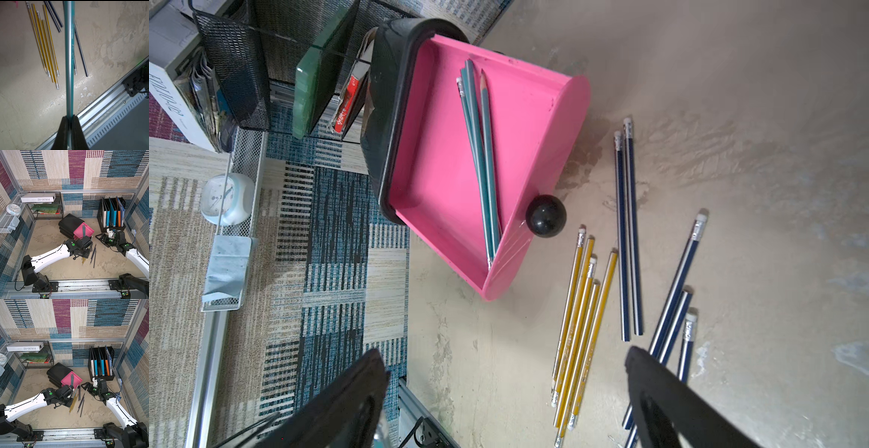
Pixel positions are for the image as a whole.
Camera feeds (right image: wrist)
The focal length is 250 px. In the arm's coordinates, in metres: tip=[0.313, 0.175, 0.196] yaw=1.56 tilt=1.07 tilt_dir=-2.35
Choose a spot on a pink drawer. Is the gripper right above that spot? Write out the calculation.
Pink drawer: at (438, 155)
Where the gripper would land: (682, 318)
Gap right in the image ≈ -0.179 m
Gap up in the image ≈ 0.154 m
Image right, in the arm's axes = (cos(yaw), sin(yaw)) = (cos(1.56), sin(1.56)) = (0.011, 1.000)
Image up, in the arm's axes = (-sin(yaw), cos(yaw)) = (-1.000, 0.011)
Move = gap right · image right + gap up · image up = -0.179 · (0.011, 1.000) + 0.154 · (-1.000, 0.011) = (-0.156, -0.177) m
Goal = tip + move = (0.313, 0.175) + (-0.156, -0.177) = (0.157, -0.002) m
Length of the move = √((-0.156)² + (-0.177)²) = 0.236 m
Lined up (within 0.02 m)? 0.236 ≥ 0.02, so no
